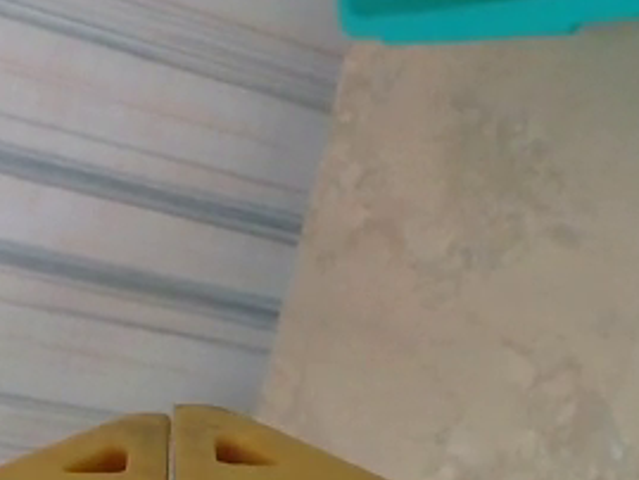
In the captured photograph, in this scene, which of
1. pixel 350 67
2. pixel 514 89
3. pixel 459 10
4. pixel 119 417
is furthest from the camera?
pixel 119 417

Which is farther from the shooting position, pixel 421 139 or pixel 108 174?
pixel 108 174

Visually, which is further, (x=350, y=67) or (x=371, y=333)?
(x=350, y=67)

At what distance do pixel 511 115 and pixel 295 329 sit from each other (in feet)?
0.825

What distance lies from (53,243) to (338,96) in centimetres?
24.9

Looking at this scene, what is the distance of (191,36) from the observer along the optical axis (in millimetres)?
737

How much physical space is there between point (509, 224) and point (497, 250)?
0.016 m

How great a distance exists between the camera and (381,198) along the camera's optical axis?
0.646 metres

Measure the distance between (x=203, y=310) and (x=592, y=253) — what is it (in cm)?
38.3

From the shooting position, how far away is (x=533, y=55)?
537mm

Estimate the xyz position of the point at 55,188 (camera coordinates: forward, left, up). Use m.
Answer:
(0.709, 0.204, 0.039)

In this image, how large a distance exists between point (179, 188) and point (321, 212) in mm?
123

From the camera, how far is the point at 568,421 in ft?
1.550

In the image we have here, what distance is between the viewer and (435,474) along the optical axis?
54.8cm

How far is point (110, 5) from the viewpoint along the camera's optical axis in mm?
703

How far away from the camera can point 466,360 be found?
0.543m

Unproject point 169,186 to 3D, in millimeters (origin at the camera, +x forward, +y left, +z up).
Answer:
(751, 121, 43)

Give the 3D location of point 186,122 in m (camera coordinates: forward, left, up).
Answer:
(0.748, 0.108, 0.095)

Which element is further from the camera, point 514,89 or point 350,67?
point 350,67

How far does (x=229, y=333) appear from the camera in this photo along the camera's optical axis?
2.613 feet

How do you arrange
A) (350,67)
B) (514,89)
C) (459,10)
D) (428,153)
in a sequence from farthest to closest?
(350,67) → (428,153) → (514,89) → (459,10)

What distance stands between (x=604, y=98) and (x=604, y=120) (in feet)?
0.037

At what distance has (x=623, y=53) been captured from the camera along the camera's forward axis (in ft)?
1.574
